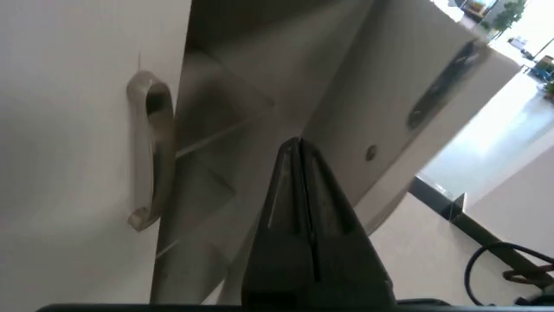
i need the depth for the spot at pixel [477, 216]
Answer: Around 119.7cm.
